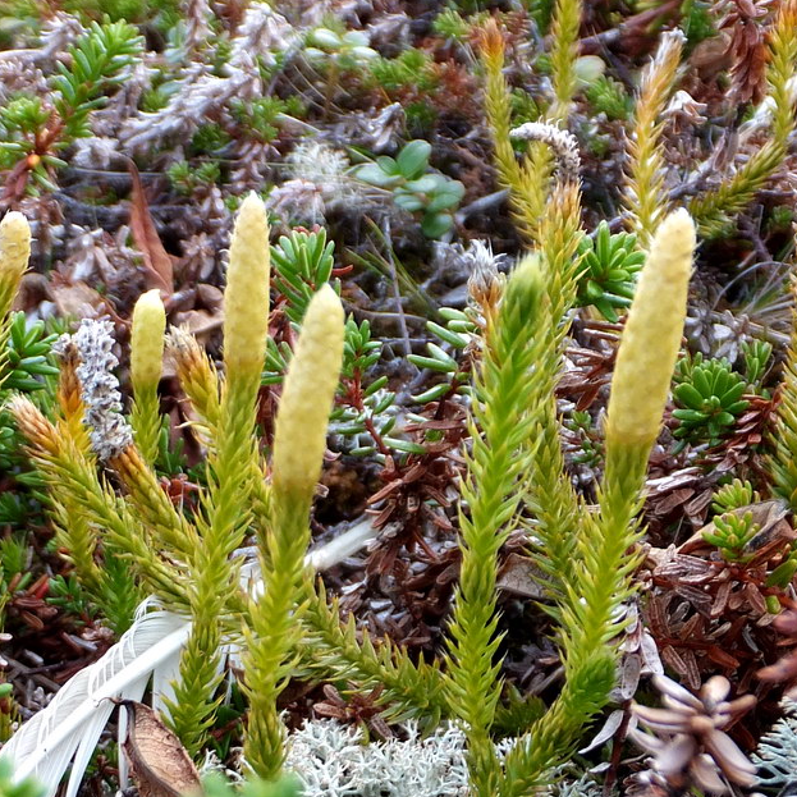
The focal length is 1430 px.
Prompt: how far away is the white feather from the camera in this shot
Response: 12.6 centimetres

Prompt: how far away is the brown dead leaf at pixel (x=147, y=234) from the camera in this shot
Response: 19.1 centimetres

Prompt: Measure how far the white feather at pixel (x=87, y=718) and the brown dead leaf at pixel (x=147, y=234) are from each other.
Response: 8.5 centimetres

